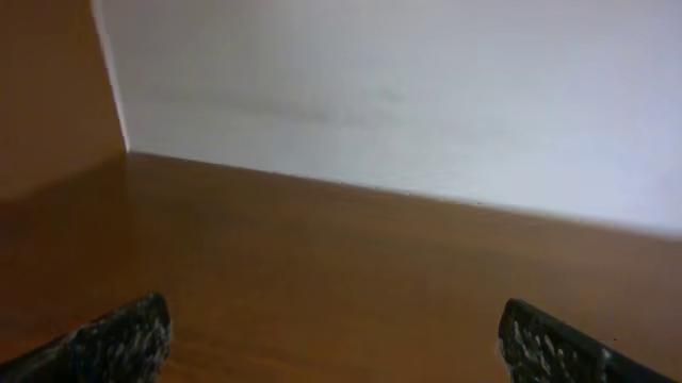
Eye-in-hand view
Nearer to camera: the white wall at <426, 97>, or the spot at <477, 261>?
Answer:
spot at <477, 261>
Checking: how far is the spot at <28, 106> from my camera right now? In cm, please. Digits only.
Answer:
50.6
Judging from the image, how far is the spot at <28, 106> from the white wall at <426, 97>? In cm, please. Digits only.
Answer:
60.5
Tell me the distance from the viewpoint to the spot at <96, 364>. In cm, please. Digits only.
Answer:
6.6
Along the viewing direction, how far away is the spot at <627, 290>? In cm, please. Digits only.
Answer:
42.3
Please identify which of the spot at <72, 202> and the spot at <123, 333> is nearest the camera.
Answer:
spot at <123, 333>
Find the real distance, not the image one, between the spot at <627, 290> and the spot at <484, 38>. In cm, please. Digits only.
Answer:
38.9
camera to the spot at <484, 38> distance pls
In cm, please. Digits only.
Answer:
51.2
